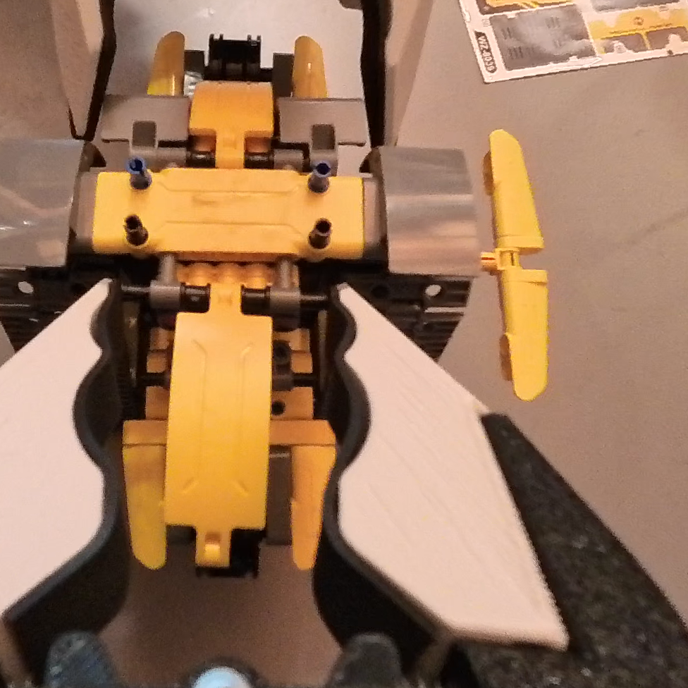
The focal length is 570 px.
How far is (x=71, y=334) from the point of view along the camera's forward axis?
10.2 cm

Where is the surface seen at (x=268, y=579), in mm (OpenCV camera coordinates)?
(-36, 102, 244)

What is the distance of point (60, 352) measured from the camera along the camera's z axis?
0.318ft

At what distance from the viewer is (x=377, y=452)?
87 millimetres

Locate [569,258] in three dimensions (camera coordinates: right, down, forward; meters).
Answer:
(0.106, -0.043, 0.311)

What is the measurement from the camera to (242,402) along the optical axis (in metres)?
0.134

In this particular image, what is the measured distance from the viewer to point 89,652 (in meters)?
0.055

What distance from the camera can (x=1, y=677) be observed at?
5.6cm

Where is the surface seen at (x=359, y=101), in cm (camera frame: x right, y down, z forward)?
(0.2, -6.8, 16.4)

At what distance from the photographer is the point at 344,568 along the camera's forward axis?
0.240 ft

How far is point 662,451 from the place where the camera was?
0.978 feet

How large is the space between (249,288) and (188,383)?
0.031 m

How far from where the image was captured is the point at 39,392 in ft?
0.286
